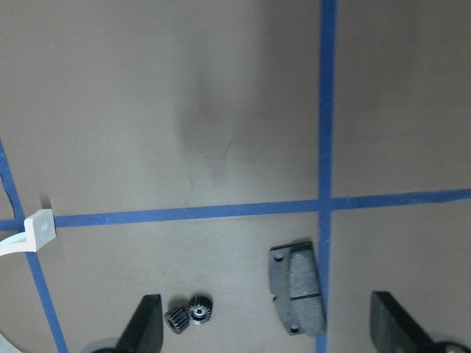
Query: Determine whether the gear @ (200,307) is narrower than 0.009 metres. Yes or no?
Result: No
